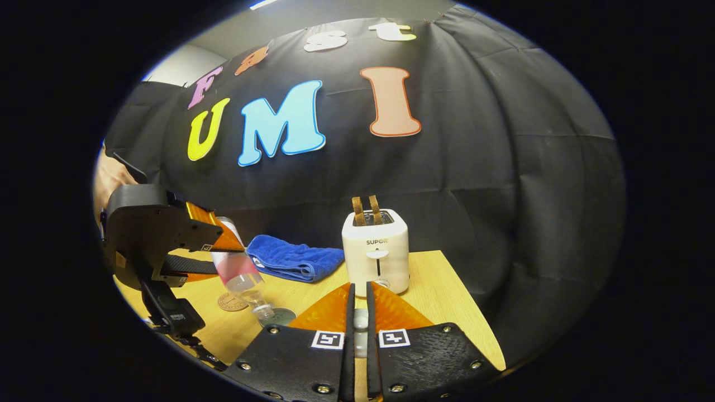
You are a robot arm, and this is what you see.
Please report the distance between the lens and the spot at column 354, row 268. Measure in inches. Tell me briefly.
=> It's about 12.3 inches away.
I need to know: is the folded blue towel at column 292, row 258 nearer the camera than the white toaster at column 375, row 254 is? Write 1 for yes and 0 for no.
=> 0
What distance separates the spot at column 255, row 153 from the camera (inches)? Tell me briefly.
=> Its depth is about 20.6 inches.
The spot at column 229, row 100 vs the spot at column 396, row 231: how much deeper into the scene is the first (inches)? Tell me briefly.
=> I'd say 7.6 inches.
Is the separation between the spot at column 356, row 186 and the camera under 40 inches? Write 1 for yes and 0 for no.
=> 1
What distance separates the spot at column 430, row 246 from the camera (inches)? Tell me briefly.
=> The depth is 20.8 inches.
